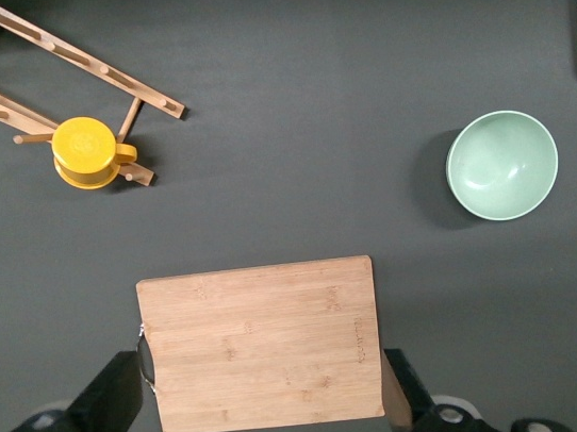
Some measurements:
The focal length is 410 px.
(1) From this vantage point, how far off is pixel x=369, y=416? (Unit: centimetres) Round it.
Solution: The camera is 60 cm from pixel x=369, y=416.
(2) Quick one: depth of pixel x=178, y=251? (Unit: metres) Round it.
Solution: Roughly 0.58 m from the viewpoint.
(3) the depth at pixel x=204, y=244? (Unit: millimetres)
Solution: Depth: 581 mm.
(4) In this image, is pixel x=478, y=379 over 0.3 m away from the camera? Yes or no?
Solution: yes
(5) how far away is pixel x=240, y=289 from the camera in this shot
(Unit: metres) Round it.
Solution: It's roughly 0.57 m from the lens.
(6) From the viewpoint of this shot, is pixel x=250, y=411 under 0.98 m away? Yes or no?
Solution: yes
